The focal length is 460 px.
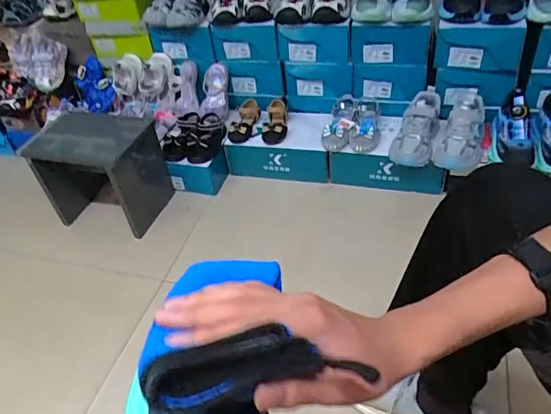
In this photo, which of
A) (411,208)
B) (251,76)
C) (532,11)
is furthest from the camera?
(251,76)

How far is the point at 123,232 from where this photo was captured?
4.652 ft

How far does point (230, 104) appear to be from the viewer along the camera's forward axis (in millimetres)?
1555

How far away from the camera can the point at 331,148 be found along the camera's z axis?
1.335 meters

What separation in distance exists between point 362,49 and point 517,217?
659 mm

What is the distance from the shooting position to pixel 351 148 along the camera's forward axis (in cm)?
131.5

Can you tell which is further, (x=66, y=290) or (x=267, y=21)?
(x=267, y=21)

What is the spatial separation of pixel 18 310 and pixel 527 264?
1.160 m

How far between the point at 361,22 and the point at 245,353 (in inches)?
46.29

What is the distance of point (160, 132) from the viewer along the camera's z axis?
139.4 cm

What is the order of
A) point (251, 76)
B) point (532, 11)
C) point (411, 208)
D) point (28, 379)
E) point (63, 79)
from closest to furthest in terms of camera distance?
point (28, 379) → point (532, 11) → point (411, 208) → point (251, 76) → point (63, 79)

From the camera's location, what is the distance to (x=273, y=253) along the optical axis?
1539mm

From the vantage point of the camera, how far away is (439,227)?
1.190 metres

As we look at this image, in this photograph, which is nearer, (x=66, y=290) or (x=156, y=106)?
(x=66, y=290)

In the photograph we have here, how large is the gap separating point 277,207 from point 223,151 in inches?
9.65

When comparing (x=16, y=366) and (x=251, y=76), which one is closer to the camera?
(x=16, y=366)

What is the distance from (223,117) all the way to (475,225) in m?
0.854

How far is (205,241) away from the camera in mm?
1569

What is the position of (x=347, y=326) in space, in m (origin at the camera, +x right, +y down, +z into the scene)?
(0.048, 0.080, 0.308)

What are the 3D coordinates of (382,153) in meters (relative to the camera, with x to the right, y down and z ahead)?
(0.298, -0.150, 1.279)

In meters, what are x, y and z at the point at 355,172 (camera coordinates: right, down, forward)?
(0.239, -0.101, 1.358)

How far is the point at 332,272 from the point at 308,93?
58.8 cm

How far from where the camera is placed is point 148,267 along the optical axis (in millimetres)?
1456
